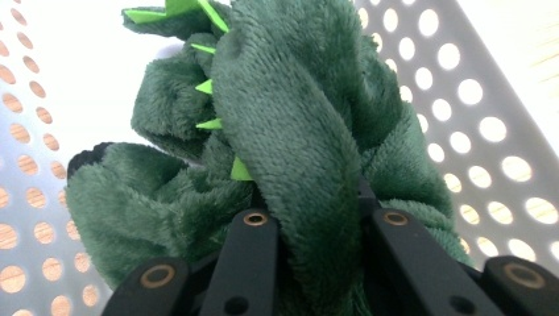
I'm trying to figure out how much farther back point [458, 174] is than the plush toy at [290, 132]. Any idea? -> 21 mm farther.
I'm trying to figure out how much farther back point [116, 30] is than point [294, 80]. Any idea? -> 83 mm farther.
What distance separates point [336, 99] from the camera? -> Its depth is about 82 mm.
